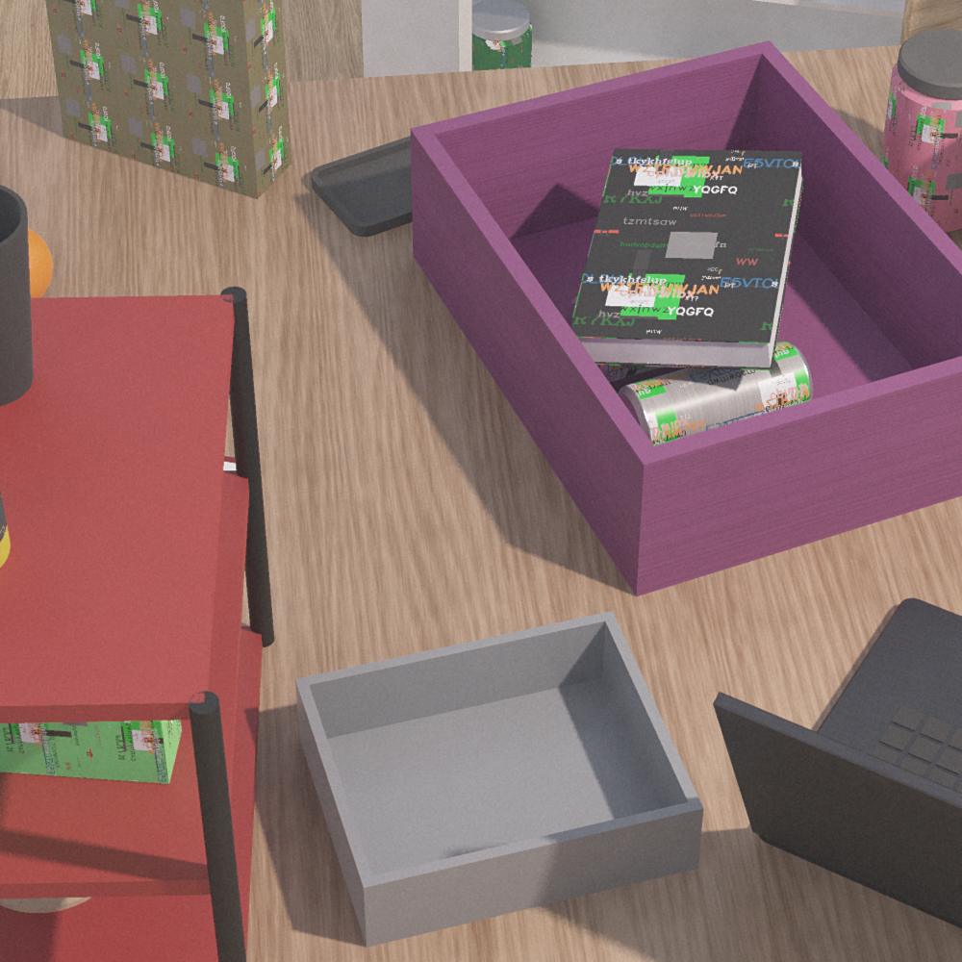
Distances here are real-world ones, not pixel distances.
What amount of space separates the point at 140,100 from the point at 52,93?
1271mm

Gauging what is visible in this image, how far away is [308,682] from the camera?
157.9 centimetres

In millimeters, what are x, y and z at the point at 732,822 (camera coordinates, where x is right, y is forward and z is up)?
(154, 1569, -210)

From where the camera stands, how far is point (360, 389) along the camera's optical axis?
1866 mm

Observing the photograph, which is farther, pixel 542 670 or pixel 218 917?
pixel 542 670

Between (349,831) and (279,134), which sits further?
(279,134)

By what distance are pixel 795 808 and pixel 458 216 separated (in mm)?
571

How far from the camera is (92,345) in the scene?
1.451m

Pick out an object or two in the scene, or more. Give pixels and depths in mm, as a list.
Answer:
- can (716,395): 1784 mm

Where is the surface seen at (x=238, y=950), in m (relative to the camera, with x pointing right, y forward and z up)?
(-0.131, 1.380, -0.253)

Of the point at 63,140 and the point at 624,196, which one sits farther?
the point at 63,140

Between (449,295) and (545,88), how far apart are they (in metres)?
0.308

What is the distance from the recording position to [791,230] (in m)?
1.839

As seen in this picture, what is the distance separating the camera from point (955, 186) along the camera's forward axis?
196.3 centimetres

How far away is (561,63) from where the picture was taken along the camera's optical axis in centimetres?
327.4

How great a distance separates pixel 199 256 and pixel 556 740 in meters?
0.564

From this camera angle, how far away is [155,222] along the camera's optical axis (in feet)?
6.600

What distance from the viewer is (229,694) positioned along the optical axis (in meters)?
1.443
